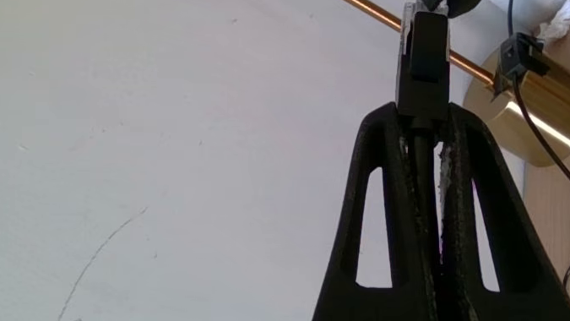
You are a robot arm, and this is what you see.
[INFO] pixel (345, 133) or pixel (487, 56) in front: Pixel (345, 133)
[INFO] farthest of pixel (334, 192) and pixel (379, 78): Pixel (379, 78)
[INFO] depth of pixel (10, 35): 508 mm
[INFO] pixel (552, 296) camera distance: 77 mm
